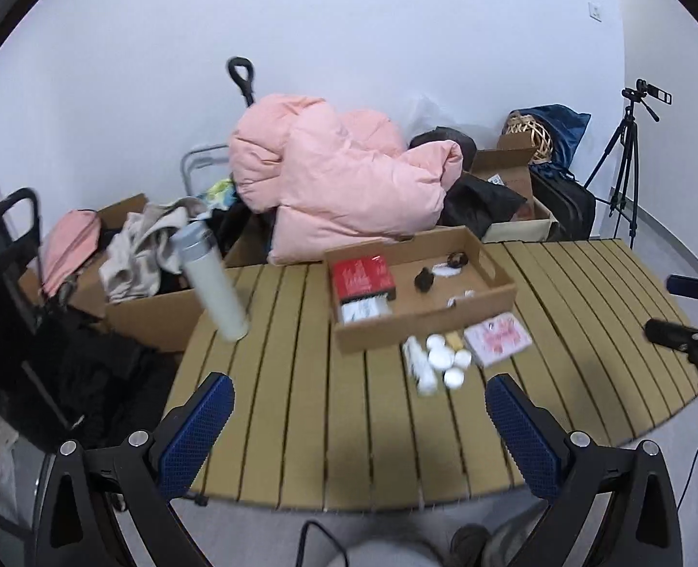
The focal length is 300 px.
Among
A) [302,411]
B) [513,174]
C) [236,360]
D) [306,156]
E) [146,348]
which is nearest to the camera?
[302,411]

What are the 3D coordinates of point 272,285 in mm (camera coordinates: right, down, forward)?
(-165, 3, 627)

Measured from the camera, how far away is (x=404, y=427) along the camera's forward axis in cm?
35.5

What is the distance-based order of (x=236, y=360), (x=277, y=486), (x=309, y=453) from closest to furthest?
(x=277, y=486) → (x=309, y=453) → (x=236, y=360)

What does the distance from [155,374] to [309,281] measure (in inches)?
19.30

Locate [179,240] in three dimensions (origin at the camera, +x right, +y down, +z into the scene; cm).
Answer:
(-24.6, -6.3, 38.0)

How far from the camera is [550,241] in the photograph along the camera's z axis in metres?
0.674

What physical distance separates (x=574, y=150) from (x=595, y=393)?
3.115 feet

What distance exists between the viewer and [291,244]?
61.9cm

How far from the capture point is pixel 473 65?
2.581 ft

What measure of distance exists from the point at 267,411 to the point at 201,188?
98.3 centimetres

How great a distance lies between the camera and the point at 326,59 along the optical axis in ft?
2.606

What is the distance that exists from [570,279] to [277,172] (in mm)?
735

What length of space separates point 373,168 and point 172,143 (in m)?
0.867

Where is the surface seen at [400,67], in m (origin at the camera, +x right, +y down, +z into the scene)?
(0.167, -0.740, 0.812)

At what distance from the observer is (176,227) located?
0.624 m

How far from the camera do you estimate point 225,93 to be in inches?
32.94

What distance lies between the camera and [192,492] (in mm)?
296

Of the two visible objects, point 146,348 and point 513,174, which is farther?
point 513,174

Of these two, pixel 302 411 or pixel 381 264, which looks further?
pixel 381 264

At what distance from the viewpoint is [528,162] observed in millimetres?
697

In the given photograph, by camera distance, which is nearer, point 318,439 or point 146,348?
point 318,439

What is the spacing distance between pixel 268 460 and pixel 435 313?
32.0 cm
